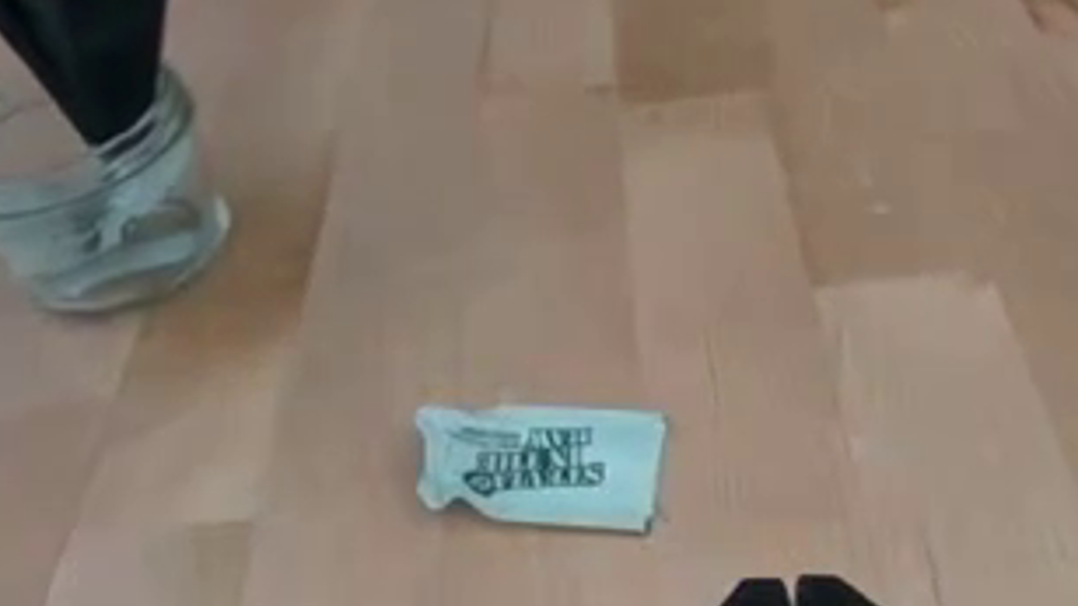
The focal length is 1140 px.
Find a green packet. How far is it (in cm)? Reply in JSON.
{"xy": [551, 464], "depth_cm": 26.6}
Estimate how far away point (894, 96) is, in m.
0.356
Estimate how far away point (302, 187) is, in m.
0.357
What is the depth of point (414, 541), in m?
0.257
